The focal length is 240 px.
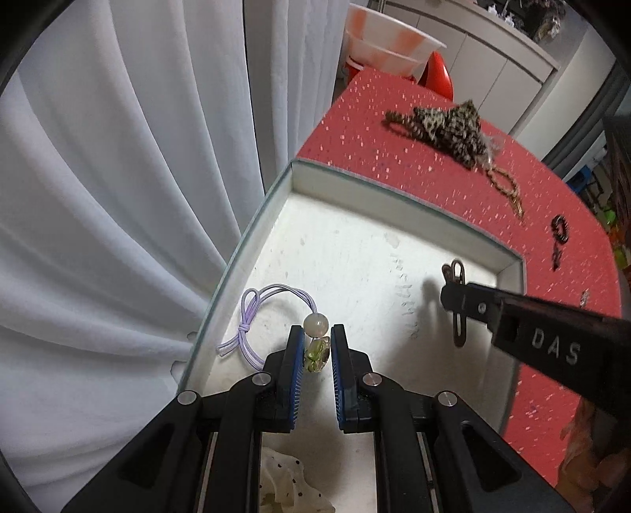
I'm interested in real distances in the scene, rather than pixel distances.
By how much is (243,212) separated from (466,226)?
1.529ft

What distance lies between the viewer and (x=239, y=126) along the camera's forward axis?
0.35 m

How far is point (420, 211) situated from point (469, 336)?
10.4cm

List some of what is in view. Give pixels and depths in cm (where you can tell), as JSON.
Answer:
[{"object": "hair clip", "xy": [458, 332], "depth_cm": 14.1}, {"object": "white open box", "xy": [355, 253], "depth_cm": 17.4}, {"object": "lilac elastic hair tie", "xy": [316, 322]}]

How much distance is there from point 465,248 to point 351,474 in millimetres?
191

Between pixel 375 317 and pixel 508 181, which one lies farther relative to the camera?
pixel 508 181

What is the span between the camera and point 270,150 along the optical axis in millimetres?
565

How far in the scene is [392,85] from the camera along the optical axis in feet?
0.96

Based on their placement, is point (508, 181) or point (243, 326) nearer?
point (243, 326)

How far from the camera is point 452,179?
22.1cm

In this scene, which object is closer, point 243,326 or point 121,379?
point 243,326

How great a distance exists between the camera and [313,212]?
18.3cm

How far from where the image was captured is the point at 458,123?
0.719 ft

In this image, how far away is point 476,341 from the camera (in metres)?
0.16

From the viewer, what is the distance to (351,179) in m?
0.16

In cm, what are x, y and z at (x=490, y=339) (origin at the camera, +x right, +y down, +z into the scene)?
(14.4, 5.8, 16.0)

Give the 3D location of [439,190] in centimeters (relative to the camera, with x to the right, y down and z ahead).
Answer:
(12.1, -7.9, 21.2)

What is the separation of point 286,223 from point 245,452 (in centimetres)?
15.5
